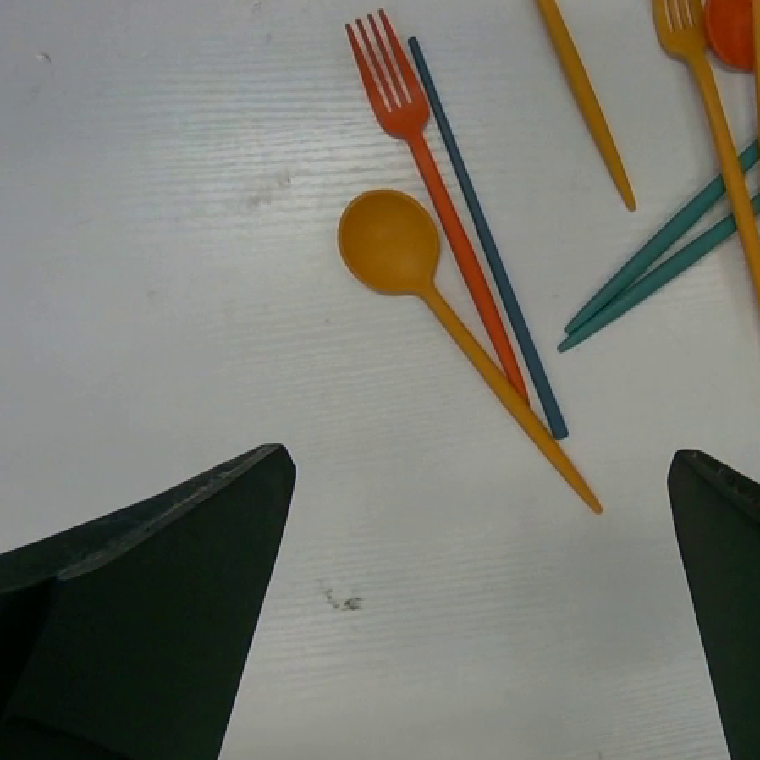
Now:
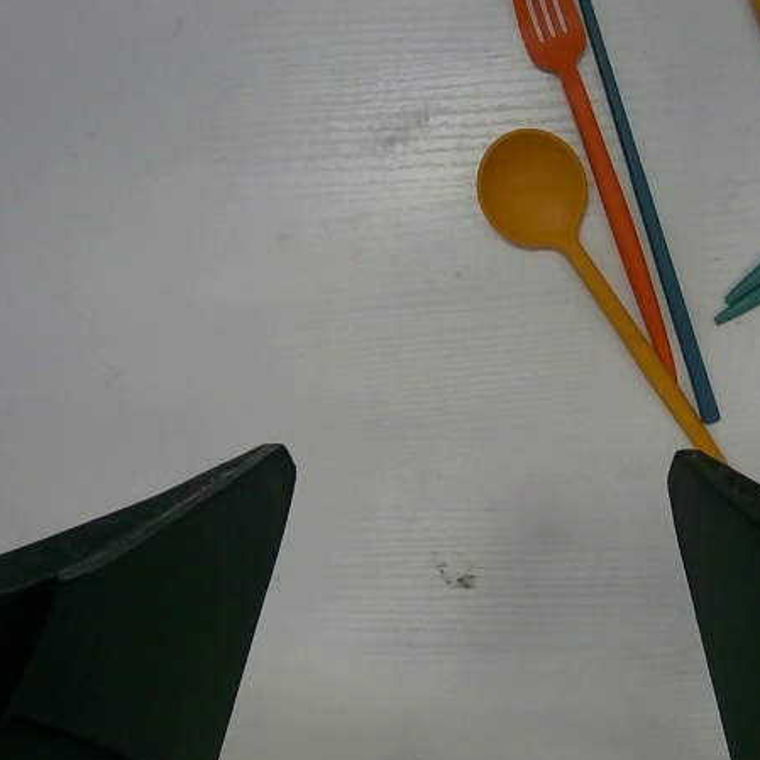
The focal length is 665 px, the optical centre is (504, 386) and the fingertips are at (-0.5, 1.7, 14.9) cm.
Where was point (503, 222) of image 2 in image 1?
[365, 272]
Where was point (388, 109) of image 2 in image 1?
[251, 171]
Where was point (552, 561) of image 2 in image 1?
[432, 575]
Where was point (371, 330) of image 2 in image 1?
[246, 376]
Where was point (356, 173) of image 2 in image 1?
[223, 231]
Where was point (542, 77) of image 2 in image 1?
[392, 141]
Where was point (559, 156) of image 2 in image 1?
[411, 213]
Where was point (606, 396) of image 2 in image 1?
[469, 422]
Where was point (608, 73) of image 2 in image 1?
[450, 138]
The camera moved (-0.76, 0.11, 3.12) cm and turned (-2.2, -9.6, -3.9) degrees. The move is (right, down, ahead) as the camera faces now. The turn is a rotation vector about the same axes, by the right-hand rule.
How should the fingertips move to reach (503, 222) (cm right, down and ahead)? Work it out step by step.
Same point in image 1: (365, 272)
Lens distortion: small
With the camera's turn undone = (365, 272) rotated by (2.2, 9.6, 3.9) degrees = (486, 243)
Parallax in y = 243 - 222 = 21 px
Pixels from centre = 243 - 386 = -143 px
Depth = (focal length * move down - pixels from centre * move ahead) / parallax = (665 * 0.11 - (-143) * 3.12) / 21 = (73.15 - (-446.16)) / 21 = 519.31 / 21 = 24.7 cm
Right of the camera = (x - centre x) * depth / focal length = (503 - 504) * 24.7 / 665 = 0.0 cm
Down from the camera = (y - centre y) * depth / focal length = (222 - 386) * 24.7 / 665 = -6.1 cm
From the fingertips = (right, down, depth) - fingertips = (0.0, -6.1, 24.7) - (-0.5, 1.7, 14.9) = (0.5, -7.8, 9.8) cm
Between the fingers? no
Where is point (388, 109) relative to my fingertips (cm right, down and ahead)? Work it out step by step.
Same point in image 1: (251, 171)
Lens distortion: small
With the camera's turn undone = (251, 171) rotated by (2.2, 9.6, 3.9) degrees = (385, 140)
Parallax in y = 140 - 109 = 31 px
Pixels from centre = 140 - 386 = -246 px
Depth = (focal length * move down - pixels from centre * move ahead) / parallax = (665 * 0.11 - (-246) * 3.12) / 31 = (73.15 - (-767.52)) / 31 = 840.67 / 31 = 27.1 cm
Right of the camera = (x - centre x) * depth / focal length = (388 - 504) * 27.1 / 665 = -4.7 cm
Down from the camera = (y - centre y) * depth / focal length = (109 - 386) * 27.1 / 665 = -11.3 cm
From the fingertips = (right, down, depth) - fingertips = (-4.7, -11.3, 27.1) - (-0.5, 1.7, 14.9) = (-4.2, -13.0, 12.2) cm
Between the fingers? no
